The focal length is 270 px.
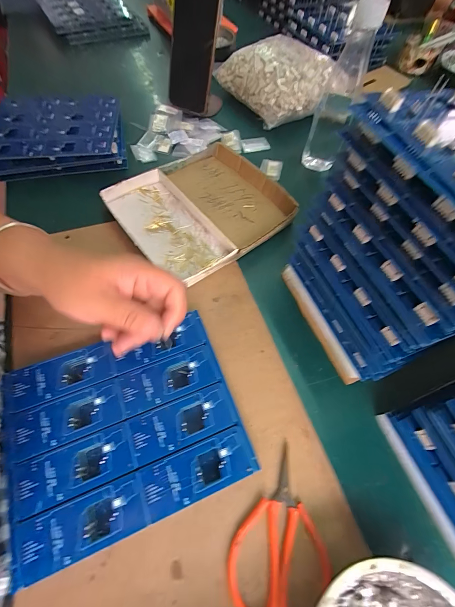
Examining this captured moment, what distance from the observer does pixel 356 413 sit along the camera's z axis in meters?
0.28

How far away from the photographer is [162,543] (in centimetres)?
22.1

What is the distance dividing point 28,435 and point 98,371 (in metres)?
0.07

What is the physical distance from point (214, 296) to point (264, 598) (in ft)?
0.87

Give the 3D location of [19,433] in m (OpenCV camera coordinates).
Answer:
(-0.179, 0.112, 0.236)

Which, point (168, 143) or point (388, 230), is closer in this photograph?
point (388, 230)

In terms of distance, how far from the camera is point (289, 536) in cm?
22.5

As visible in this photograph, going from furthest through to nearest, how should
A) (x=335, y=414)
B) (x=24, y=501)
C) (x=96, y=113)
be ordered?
(x=96, y=113), (x=335, y=414), (x=24, y=501)

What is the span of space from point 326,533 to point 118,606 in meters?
0.17

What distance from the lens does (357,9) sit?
1.074 feet

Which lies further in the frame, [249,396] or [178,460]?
[249,396]

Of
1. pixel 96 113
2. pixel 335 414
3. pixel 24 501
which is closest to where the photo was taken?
pixel 24 501

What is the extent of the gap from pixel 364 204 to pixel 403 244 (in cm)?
4.9

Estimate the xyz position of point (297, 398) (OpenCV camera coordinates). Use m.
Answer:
(0.072, 0.097, 0.280)

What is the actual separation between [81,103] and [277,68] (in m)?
0.34

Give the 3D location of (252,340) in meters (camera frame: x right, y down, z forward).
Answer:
(0.028, 0.041, 0.306)

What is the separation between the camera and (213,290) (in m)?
0.34

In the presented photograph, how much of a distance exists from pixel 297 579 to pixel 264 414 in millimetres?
123

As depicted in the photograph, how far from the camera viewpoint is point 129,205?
392mm

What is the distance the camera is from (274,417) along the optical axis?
0.27 meters

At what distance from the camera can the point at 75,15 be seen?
70.4 cm

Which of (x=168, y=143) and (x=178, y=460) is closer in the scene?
(x=178, y=460)

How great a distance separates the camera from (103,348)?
0.28m
